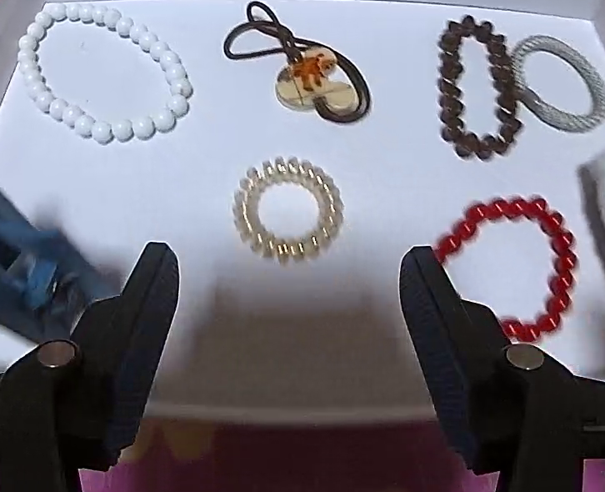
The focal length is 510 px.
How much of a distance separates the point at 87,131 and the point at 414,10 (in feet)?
0.59

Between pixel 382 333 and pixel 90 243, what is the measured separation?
11.7cm

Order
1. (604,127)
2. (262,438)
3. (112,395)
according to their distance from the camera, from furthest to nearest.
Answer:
(604,127), (262,438), (112,395)

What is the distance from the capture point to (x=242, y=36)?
0.773 ft

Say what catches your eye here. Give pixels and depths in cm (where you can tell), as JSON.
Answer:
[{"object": "brown bead bracelet", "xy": [479, 100]}, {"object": "silver ring bracelet", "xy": [562, 93]}, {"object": "white bead bracelet", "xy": [104, 85]}, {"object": "red bead bracelet", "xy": [521, 263]}, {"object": "gold coil tie", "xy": [287, 208]}, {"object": "charm", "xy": [311, 85], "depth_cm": 21.7}]

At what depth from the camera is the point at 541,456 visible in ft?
0.21

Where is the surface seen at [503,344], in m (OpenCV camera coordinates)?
(0.036, 0.019, 0.088)

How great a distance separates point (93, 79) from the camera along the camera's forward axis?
22.3cm

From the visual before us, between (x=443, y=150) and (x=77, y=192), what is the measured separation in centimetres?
15.8

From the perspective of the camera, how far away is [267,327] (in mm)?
185

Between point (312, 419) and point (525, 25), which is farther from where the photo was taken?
point (525, 25)

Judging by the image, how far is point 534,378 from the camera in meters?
0.08

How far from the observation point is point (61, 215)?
0.20 m

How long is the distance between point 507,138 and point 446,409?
0.536 ft

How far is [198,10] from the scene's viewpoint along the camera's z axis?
24.2cm

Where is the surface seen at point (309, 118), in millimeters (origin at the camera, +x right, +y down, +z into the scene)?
(3, -55, 219)

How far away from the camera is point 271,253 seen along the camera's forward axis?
0.638 feet

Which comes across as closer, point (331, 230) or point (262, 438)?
point (262, 438)
